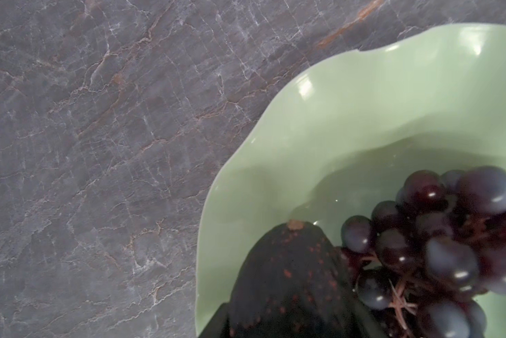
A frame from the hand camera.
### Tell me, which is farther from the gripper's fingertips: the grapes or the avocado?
grapes

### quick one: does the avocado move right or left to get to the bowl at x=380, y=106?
right

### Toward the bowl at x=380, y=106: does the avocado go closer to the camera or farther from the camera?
farther

